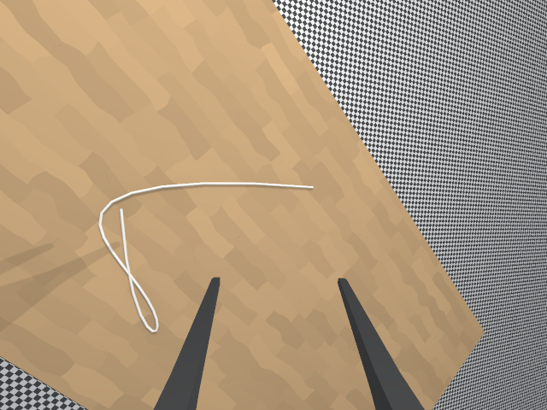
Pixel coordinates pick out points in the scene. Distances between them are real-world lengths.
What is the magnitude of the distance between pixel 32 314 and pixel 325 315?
395mm

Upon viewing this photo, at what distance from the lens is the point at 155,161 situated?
0.360 meters

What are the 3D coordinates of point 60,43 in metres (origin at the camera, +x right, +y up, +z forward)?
(-0.232, 0.175, 0.314)

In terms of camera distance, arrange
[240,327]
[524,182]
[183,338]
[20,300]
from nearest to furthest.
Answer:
[20,300] < [183,338] < [240,327] < [524,182]

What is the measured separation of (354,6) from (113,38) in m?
1.271

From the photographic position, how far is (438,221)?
1.582 meters

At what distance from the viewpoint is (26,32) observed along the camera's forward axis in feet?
0.991

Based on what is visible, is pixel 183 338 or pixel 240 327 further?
pixel 240 327

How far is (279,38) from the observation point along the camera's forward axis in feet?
1.335

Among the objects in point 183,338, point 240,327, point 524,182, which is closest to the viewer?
point 183,338

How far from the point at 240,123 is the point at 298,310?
0.983ft

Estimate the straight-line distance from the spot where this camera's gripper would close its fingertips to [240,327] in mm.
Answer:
292

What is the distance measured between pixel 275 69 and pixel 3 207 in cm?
36.4

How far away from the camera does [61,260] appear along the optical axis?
0.332 meters

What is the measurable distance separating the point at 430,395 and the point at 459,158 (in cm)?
139.0

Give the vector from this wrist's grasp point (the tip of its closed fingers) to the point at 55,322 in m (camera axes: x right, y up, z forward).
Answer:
(-0.257, -0.092, 0.164)

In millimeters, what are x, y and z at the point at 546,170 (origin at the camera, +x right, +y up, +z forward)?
(1831, 232, 1934)

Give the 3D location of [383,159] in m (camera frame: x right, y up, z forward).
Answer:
(0.533, 0.222, 1.399)

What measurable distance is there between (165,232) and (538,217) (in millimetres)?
2495

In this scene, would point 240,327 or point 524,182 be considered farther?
point 524,182

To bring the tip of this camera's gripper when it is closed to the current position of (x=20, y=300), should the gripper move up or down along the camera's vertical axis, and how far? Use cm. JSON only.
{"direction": "down", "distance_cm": 6.1}

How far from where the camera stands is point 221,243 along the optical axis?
0.402 meters

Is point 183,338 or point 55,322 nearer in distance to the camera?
point 55,322

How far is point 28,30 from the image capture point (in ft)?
0.993

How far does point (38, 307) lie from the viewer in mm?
327

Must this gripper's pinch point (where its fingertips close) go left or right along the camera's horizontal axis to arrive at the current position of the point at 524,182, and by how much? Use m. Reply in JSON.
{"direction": "right", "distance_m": 1.607}

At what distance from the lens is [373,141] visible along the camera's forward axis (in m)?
1.366
